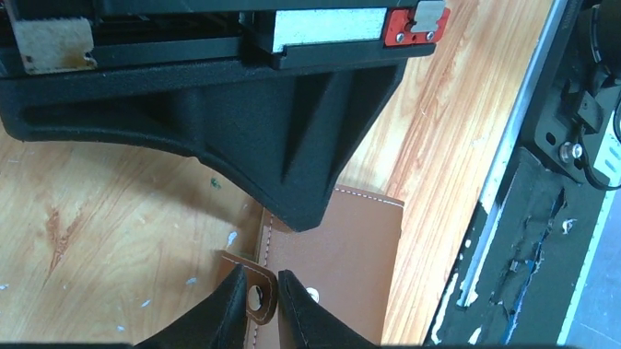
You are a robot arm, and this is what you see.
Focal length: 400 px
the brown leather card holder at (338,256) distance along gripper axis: 2 centimeters.
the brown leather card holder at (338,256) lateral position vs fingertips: 3 centimeters right.
